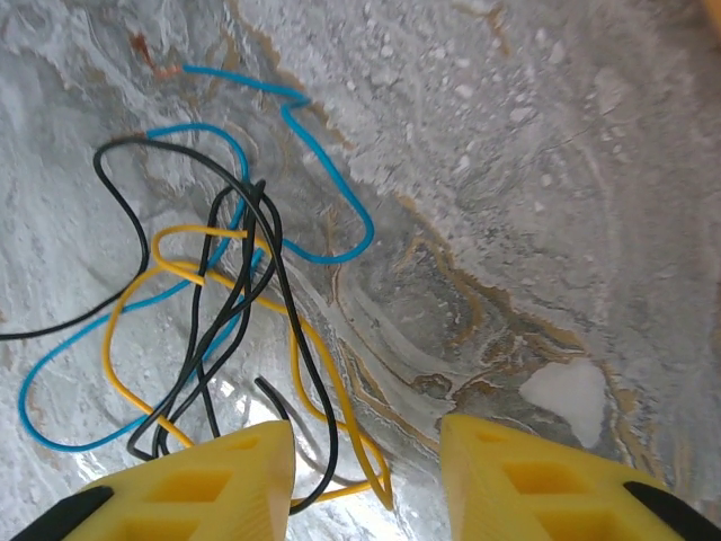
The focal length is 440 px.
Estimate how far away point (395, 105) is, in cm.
12.0
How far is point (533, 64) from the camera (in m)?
0.11
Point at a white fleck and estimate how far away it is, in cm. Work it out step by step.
Pixel: (569, 389)
Edge pixels: (541, 368), (603, 417)
Size in pixels = sqrt((603 - 541)^2 + (417 - 368)^2) = 79 px
True size: about 1.8 cm
Depth = focal length * true size / size in pixels = 440 * 1.8 / 79 = 10.0 cm
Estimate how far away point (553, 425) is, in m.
0.11
